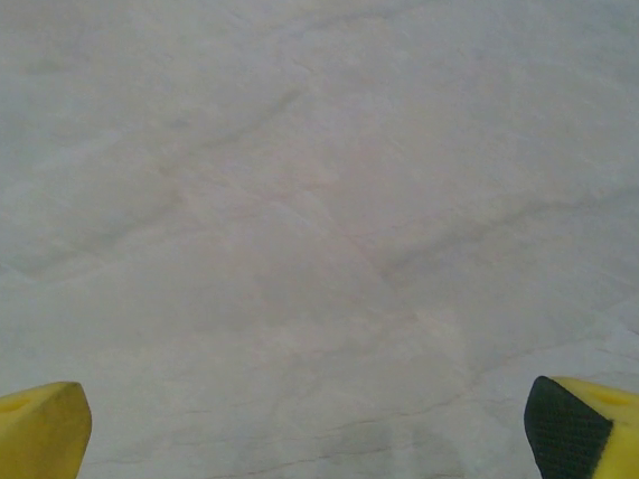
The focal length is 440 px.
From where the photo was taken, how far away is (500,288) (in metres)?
0.20

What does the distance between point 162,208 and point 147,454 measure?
0.12 metres

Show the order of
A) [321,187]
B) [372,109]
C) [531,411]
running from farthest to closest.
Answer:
[372,109] → [321,187] → [531,411]

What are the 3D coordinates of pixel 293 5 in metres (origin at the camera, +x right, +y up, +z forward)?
(-0.018, 0.161, 0.300)

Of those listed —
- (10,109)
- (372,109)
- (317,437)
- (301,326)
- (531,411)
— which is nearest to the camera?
(531,411)

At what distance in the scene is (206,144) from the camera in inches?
9.93

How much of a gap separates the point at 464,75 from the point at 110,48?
0.23m

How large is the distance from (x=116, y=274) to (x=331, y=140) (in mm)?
136

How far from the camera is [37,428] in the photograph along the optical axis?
0.249ft

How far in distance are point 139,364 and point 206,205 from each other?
0.09 m

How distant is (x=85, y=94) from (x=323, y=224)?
0.608ft

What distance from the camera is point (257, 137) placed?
252mm

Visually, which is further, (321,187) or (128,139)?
(128,139)

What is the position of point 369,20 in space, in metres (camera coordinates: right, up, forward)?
(0.033, 0.143, 0.287)

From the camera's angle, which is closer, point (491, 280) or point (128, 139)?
point (491, 280)

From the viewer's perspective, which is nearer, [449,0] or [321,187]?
[321,187]

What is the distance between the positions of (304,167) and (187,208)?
6.8 centimetres

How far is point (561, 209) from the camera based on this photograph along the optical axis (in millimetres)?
220

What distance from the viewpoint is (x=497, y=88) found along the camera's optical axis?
0.26 meters

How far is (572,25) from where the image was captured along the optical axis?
27.3cm

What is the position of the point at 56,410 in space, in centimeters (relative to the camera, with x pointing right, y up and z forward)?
(-5.0, -3.3, 8.1)

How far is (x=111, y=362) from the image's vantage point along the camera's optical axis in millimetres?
201

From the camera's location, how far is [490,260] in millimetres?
211
